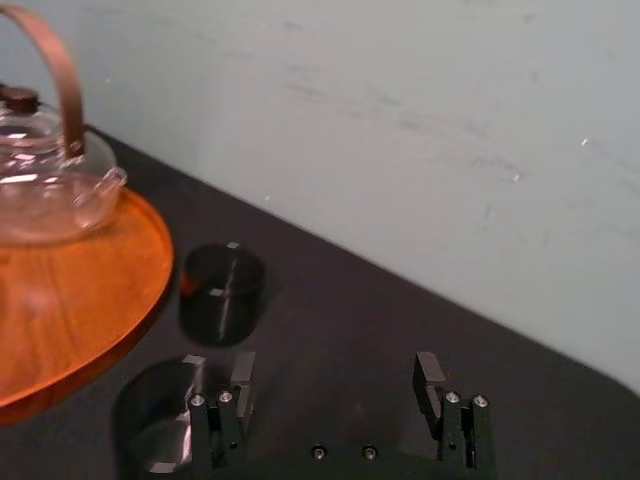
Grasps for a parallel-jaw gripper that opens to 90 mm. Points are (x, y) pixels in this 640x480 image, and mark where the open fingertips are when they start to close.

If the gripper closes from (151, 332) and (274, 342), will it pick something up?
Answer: No

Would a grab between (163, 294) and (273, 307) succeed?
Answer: Yes

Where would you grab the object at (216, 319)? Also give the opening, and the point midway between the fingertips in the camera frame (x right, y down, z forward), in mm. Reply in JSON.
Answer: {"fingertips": [[167, 287], [271, 301]], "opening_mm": 85, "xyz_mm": [-84, 40, 327]}

